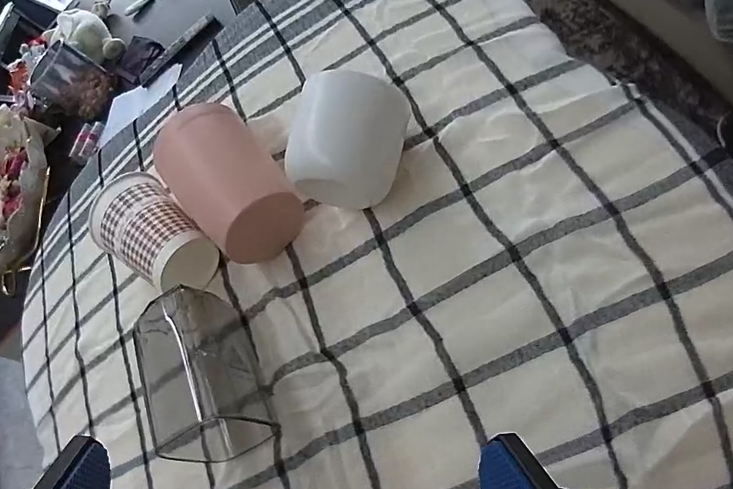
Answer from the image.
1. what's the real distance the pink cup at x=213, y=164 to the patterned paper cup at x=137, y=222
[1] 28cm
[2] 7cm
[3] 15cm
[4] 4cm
[2]
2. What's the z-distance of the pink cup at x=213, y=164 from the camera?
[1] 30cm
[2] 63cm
[1]
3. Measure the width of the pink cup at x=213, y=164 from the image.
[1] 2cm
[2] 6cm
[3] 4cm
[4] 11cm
[2]
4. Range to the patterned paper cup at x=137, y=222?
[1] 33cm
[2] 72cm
[1]
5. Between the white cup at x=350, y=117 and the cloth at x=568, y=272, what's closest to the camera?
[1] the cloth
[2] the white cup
[1]
